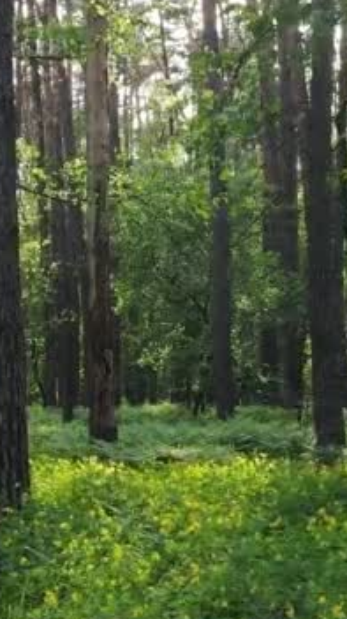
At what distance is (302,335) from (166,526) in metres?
16.1

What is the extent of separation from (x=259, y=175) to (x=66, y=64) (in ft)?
20.5

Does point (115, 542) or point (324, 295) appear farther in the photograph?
point (324, 295)

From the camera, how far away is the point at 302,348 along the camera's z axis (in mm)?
23532

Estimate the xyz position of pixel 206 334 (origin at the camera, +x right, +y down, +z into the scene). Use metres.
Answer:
(0.85, 0.62, 25.83)

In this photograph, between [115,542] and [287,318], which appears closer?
[115,542]

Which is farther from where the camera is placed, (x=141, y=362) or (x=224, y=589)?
(x=141, y=362)

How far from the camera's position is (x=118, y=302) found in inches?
1019

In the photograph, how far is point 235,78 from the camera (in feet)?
29.8

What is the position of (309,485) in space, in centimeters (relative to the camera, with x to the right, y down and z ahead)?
(116, 151, 877)

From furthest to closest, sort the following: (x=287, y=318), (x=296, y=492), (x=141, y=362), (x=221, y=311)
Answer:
(x=141, y=362) → (x=287, y=318) → (x=221, y=311) → (x=296, y=492)

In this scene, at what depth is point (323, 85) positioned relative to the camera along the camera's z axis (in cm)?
1306

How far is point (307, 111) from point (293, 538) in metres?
7.71

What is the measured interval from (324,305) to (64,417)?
10.8 meters

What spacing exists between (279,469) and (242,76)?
12.7ft

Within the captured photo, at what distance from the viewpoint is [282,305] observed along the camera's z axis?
2355 cm

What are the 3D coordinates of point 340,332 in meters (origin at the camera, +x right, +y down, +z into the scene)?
(2.18, 0.30, 13.28)

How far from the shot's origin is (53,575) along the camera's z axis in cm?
627

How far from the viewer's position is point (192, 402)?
2978 centimetres

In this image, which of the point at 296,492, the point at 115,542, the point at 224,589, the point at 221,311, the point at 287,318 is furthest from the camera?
the point at 287,318

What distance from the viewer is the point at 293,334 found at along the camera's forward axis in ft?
76.0

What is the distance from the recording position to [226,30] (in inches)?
1317

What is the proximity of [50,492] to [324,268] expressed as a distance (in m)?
6.00
